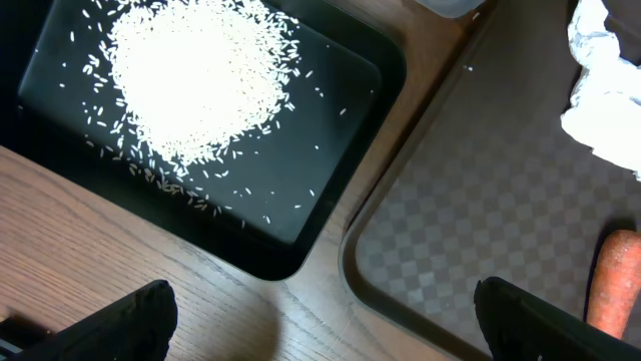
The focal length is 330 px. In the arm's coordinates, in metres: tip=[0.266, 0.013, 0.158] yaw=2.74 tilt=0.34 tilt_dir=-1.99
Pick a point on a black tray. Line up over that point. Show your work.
Black tray: at (351, 54)
Spot straight below the gripper: (320, 199)
Error right in the image ≈ 0.023 m
Error up in the image ≈ 0.113 m
Image right, in the arm's axes = (cos(yaw), sin(yaw)) = (cos(2.74), sin(2.74)) = (-0.920, 0.391)
Image up, in the arm's axes = (-sin(yaw), cos(yaw)) = (-0.391, -0.920)
Move = error right * image right + error up * image up = 0.023 * (-0.920, 0.391) + 0.113 * (-0.391, -0.920) = (-0.065, -0.095) m
Target = tip + move = (0.266, 0.013) + (-0.065, -0.095) = (0.201, -0.082) m
Length of the move = sqrt((-0.065)^2 + (-0.095)^2) = 0.115 m
Already lined up (within 0.02 m)? 0.115 >= 0.02, so no
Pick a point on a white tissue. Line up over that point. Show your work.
White tissue: at (602, 119)
Spot straight below the gripper: (320, 199)
Error right in the image ≈ 0.212 m
Error up in the image ≈ 0.066 m
Image right, in the arm's axes = (cos(yaw), sin(yaw)) = (cos(2.74), sin(2.74)) = (-0.920, 0.391)
Image up, in the arm's axes = (-sin(yaw), cos(yaw)) = (-0.391, -0.920)
Move = error right * image right + error up * image up = 0.212 * (-0.920, 0.391) + 0.066 * (-0.391, -0.920) = (-0.221, 0.022) m
Target = tip + move = (0.266, 0.013) + (-0.221, 0.022) = (0.045, 0.035) m
Length of the move = sqrt((-0.221)^2 + 0.022^2) = 0.222 m
Already lined up (within 0.02 m)? 0.222 >= 0.02, so no
